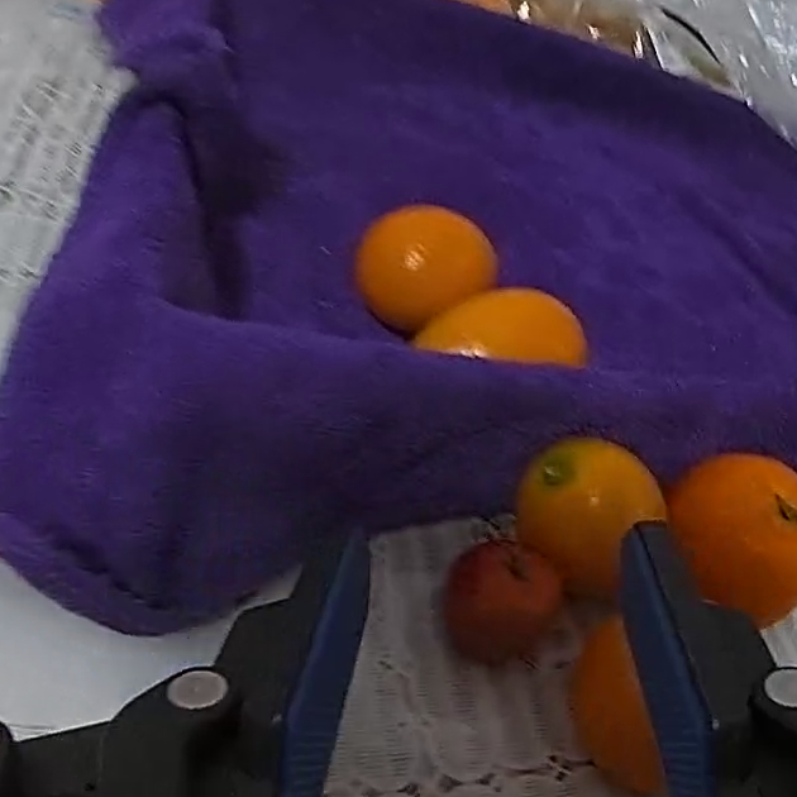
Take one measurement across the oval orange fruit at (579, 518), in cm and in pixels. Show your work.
Actual size ≈ 2.7 cm
Opposite edges: (552, 561), (624, 449)
Size in pixels = √((624 − 552)² + (561 − 449)²) = 133 px
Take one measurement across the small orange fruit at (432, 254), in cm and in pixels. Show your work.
Actual size ≈ 3.3 cm
Opposite edges: (362, 295), (478, 228)
Size in pixels = √((478 − 362)² + (295 − 228)²) = 134 px
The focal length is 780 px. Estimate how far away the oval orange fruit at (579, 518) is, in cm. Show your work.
Depth = focal length × actual size ÷ size in pixels = 780 × 2.7 ÷ 133 = 15.8 cm
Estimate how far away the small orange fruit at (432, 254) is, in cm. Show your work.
Depth = focal length × actual size ÷ size in pixels = 780 × 3.3 ÷ 134 = 19.2 cm
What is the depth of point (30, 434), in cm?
12.1
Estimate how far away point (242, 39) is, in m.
0.25
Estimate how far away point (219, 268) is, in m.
0.18
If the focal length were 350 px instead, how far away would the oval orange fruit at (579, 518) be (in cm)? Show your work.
Depth = focal length × actual size ÷ size in pixels = 350 × 2.7 ÷ 133 = 7.1 cm
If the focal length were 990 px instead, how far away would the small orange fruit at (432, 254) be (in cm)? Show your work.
Depth = focal length × actual size ÷ size in pixels = 990 × 3.3 ÷ 134 = 24.4 cm
